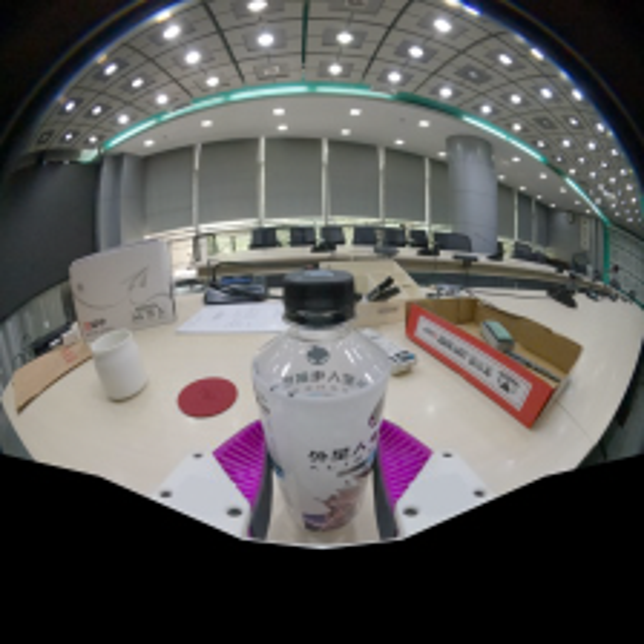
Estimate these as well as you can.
Roughly how far is the dark cap at pixel (320,294) from the red coaster at pixel (208,395) in the actual scene?
Answer:
30.4 cm
What's the depth of the dark cap at pixel (320,294) in this frame?
Answer:
8.3 cm
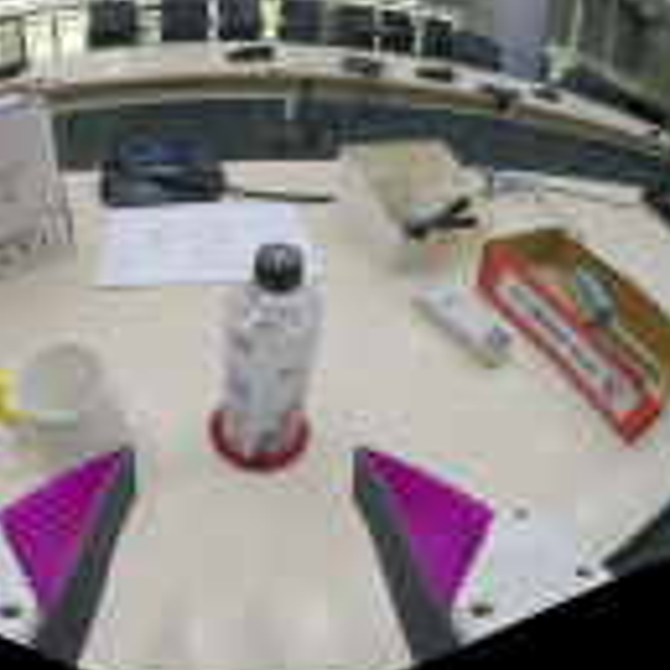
Roughly how far is the pale counter at pixel (236,589) from the yellow-rimmed cup at pixel (54,386) in the actual scene?
Answer:
23.0 cm
What's the depth of pixel (106,651) in this frame?
Answer:
23.0 cm
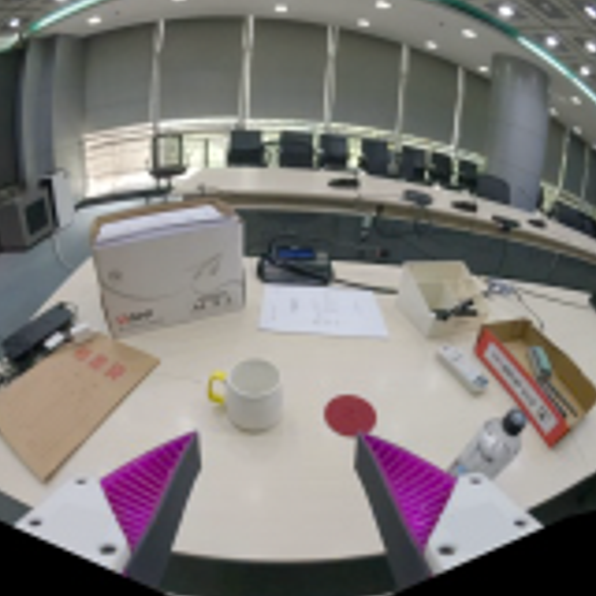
Roughly how far is pixel (217,467) from pixel (504,83) in the actual scene?
Answer:
533.8 cm
What's the depth of pixel (504,83) in this frame?
Answer:
308.9 cm
